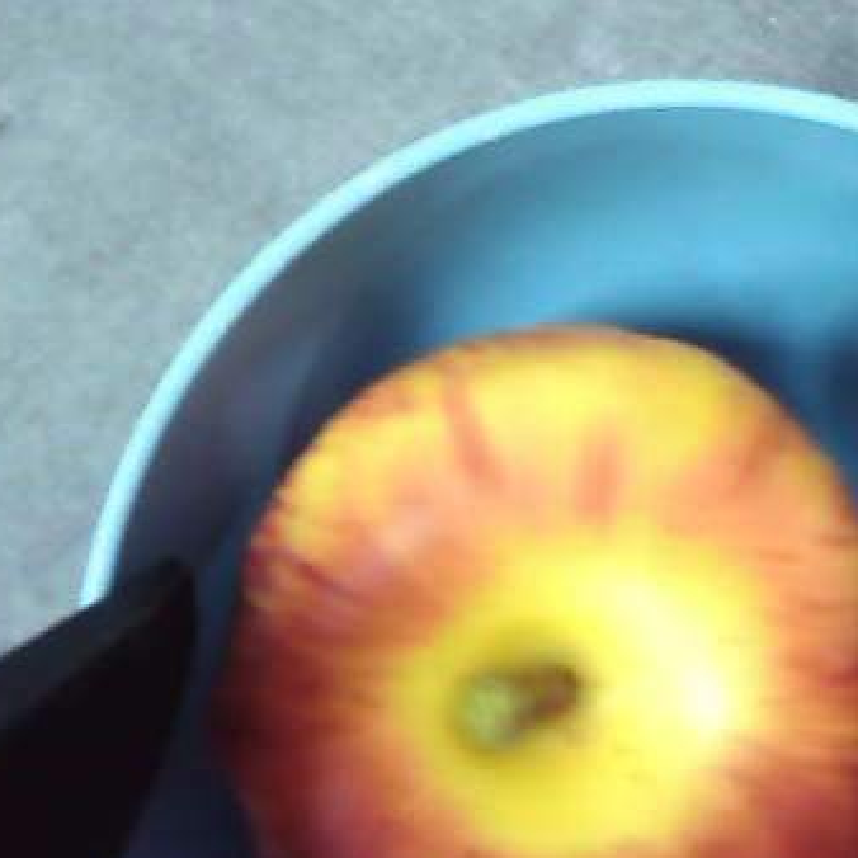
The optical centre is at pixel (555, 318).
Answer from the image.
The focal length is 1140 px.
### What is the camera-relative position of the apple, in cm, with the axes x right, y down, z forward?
0.1, 3.2, 10.2

